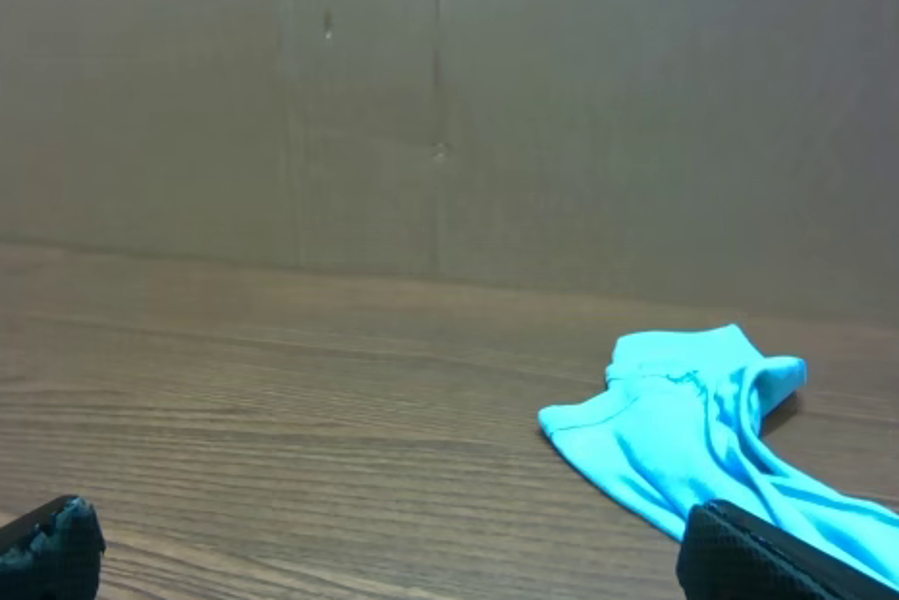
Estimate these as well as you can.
how much to nudge the hand left or right for the cloth at pixel 658,438
[A] left 15.8 cm
[B] right 15.8 cm
B
